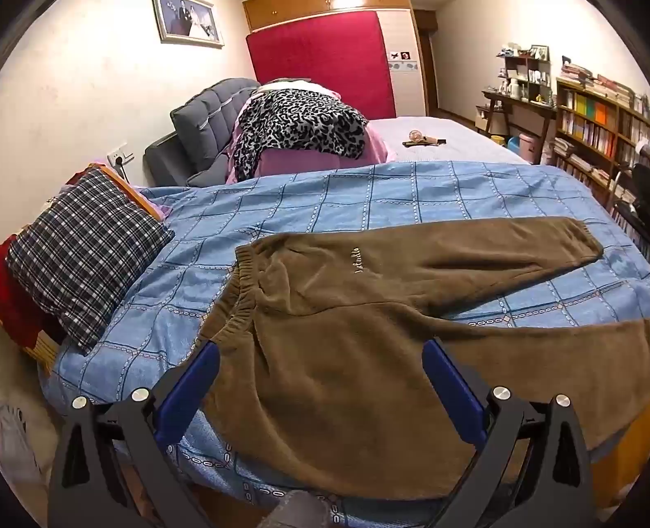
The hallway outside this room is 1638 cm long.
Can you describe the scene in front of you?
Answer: You are in a bedroom, with your gripper over a bed where a pair of brown pants is laid out on a blue cover. Pillows are at the left, and behind the bed are a grey padded seat, a leopard-print fabric and a large red panel. Shelves filled with books stand at the right.
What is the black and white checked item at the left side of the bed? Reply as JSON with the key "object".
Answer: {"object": "pillow"}
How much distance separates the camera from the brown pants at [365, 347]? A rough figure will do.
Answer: That's 31 centimetres.
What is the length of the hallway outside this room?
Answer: The hallway outside this room is 1638 cm long.
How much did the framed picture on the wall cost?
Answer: I can't tell what the framed picture cost from a photo.
